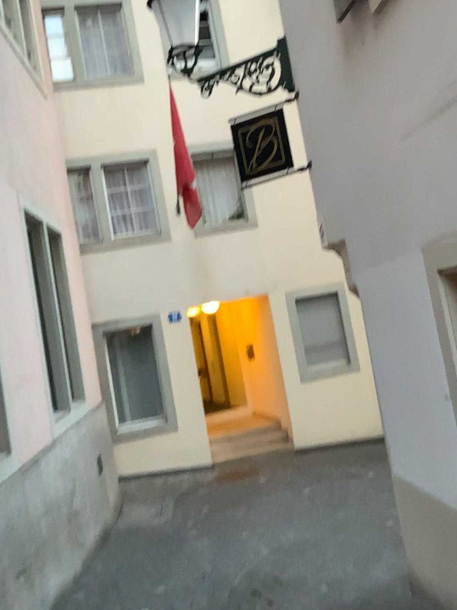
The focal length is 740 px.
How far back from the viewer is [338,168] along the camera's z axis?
15.6ft

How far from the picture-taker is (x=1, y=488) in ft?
16.0

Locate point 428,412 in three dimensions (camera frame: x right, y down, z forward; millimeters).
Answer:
(1040, 553, 3885)

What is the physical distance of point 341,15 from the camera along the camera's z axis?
3.90 m

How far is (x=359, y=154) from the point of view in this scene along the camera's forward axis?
4256 mm

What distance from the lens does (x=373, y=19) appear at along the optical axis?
12.0ft

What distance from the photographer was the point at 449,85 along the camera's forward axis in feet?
9.65

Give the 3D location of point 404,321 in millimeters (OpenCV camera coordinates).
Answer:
(932, 87, 3932)

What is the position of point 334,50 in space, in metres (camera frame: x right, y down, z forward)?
(0.63, -1.50, 4.26)

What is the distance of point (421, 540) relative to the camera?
14.2 ft

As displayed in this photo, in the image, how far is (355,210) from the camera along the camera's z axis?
452 centimetres

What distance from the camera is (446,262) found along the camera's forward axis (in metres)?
3.23
